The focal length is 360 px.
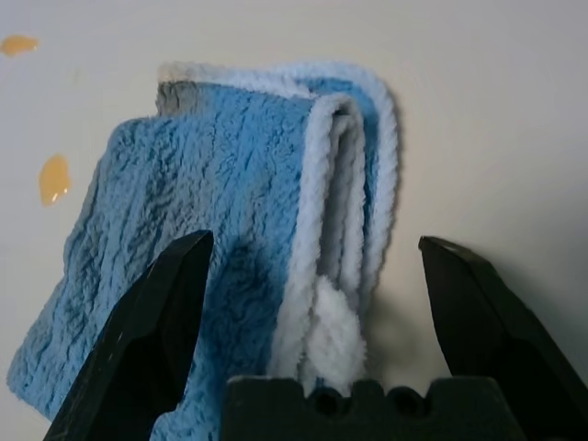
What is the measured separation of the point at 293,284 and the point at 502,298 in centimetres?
5.6

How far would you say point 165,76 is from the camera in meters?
0.167

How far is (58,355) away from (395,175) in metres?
0.150

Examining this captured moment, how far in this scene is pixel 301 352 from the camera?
0.351 feet

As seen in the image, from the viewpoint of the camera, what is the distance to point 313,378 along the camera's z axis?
0.106 m

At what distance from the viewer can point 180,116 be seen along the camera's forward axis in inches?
6.28

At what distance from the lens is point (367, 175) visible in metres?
0.133

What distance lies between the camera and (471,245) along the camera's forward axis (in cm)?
11.5

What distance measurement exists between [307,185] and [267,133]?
0.109 ft

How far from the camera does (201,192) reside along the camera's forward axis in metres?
0.145

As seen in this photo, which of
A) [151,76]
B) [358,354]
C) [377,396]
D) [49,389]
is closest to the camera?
[377,396]

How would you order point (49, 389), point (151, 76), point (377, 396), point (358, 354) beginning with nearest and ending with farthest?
point (377, 396) → point (358, 354) → point (49, 389) → point (151, 76)

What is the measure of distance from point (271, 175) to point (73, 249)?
0.091 m

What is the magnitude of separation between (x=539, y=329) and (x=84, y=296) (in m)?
0.154

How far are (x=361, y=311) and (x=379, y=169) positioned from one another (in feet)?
0.168

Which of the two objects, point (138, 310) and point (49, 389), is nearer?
point (138, 310)

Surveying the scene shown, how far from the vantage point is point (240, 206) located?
136mm

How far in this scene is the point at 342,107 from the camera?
12.7cm

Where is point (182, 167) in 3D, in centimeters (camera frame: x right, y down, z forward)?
(-4.4, -2.2, 15.0)

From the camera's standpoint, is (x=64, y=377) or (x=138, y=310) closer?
(x=138, y=310)

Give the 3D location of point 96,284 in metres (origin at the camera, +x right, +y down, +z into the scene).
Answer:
(-0.079, 0.026, 0.147)

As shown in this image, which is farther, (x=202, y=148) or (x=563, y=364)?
(x=202, y=148)

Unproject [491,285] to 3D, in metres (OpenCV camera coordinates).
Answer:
(0.050, 0.016, 0.089)
